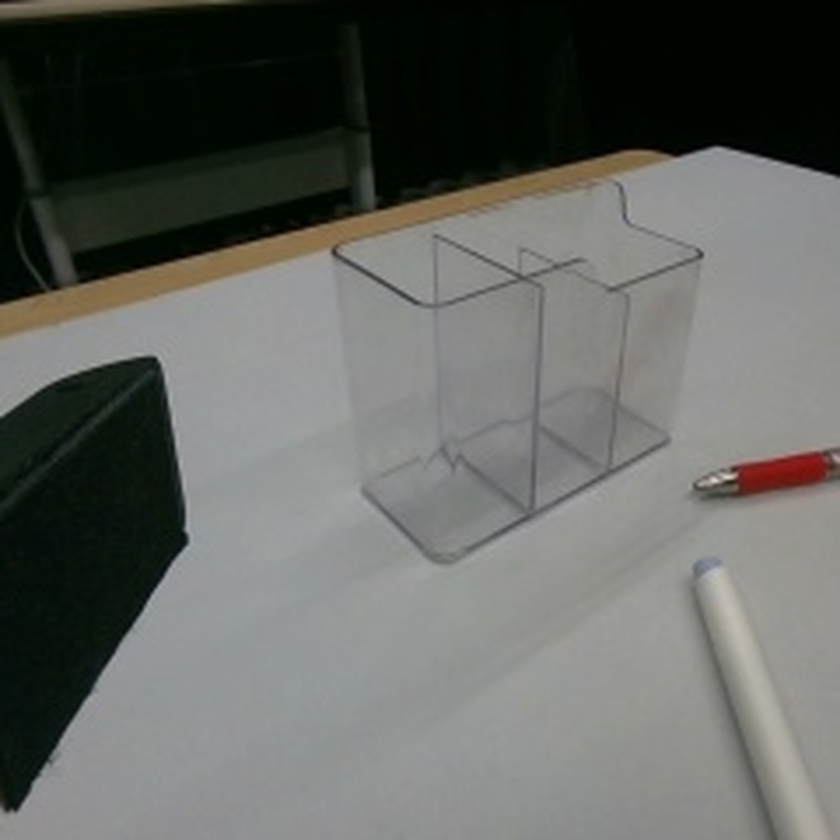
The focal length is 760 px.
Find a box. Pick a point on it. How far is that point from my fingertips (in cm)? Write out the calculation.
Where the fingertips would meet: pixel (547, 433), depth ≈ 11.2 cm
Box: pixel (519, 369), depth ≈ 25.1 cm
Forward = object depth - fingertip depth = 25.1 - 11.2 = 13.9 cm
Right of the fingertips ≈ 0.3 cm
Down from the fingertips ≈ -1.9 cm
Straight-line distance = sqrt(forward^2 + right^2 + down^2) = sqrt(13.9^2 + 0.3^2 + (-1.9)^2) = 14.0 cm
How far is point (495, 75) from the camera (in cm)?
266.1
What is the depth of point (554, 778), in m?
0.208
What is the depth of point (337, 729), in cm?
22.2
